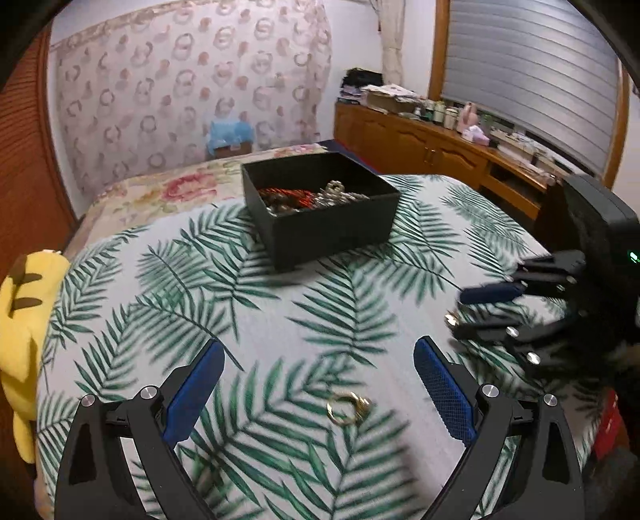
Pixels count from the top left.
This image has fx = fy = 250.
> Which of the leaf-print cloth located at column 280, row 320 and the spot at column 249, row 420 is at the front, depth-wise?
The spot at column 249, row 420
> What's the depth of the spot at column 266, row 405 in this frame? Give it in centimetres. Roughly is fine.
About 13 centimetres
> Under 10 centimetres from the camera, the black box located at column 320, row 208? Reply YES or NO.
NO
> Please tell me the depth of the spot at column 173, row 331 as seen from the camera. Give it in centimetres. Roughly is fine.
About 16 centimetres
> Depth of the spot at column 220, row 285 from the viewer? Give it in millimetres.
About 199 millimetres
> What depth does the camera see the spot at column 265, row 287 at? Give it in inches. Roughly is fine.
About 8 inches
